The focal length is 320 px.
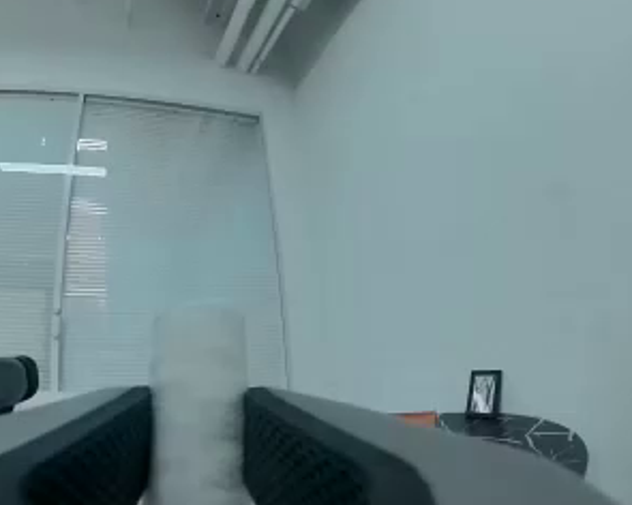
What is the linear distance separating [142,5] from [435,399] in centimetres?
280.0

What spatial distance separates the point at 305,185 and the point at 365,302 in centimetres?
79.7

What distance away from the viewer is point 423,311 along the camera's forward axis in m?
1.320

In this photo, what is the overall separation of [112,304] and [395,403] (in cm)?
130.9

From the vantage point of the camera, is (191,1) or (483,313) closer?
(483,313)

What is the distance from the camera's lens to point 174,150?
1529 millimetres

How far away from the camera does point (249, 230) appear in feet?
5.499

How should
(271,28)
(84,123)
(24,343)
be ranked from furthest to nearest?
(271,28), (84,123), (24,343)

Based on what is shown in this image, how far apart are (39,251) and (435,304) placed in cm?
164.8

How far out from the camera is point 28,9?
1.154 m

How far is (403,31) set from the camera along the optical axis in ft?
4.300

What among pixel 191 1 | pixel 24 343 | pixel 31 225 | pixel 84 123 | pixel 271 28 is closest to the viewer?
pixel 24 343

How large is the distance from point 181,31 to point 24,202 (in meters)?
1.551

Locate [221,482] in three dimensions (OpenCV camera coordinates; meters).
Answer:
(-0.026, 0.079, 0.094)

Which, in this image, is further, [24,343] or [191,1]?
[191,1]

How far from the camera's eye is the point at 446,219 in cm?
123.5

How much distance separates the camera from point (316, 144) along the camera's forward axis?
1946 millimetres

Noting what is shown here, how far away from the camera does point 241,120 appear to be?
1825 millimetres

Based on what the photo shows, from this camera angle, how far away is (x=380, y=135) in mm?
1505

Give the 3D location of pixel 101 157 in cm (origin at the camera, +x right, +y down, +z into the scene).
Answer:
(-102.5, -47.7, 128.9)

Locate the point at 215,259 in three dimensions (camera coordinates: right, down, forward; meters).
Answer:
(-0.485, 0.040, 1.524)

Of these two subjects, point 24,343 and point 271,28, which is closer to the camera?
point 24,343

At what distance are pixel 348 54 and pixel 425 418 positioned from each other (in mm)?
1704
